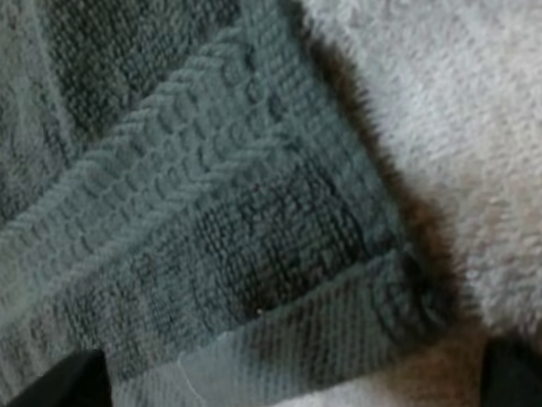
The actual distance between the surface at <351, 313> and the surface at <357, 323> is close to 0.2 centimeters.
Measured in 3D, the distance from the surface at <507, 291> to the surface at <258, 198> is 5.0 centimeters.
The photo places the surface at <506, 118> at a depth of 10.8 centimeters.
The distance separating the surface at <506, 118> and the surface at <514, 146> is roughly 0.4 centimeters.
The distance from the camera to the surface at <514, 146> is 10.8 centimeters.
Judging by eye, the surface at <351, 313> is 13.0 centimeters from the camera.
